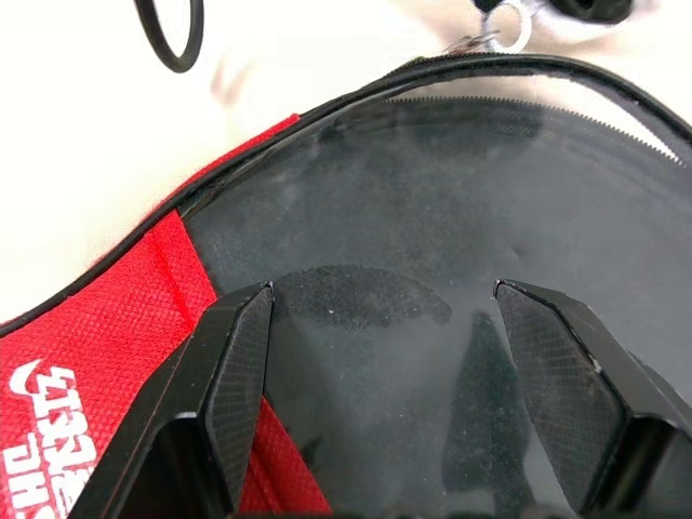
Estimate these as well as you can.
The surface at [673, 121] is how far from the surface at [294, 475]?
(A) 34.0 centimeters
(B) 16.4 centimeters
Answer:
B
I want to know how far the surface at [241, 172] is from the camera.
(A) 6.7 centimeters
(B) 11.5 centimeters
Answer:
B
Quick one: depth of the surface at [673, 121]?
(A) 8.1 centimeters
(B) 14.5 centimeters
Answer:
B
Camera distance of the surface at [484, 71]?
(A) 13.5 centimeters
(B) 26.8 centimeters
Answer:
A
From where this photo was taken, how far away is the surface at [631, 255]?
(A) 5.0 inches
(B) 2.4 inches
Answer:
A
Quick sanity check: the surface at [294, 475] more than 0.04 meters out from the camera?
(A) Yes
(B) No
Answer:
A
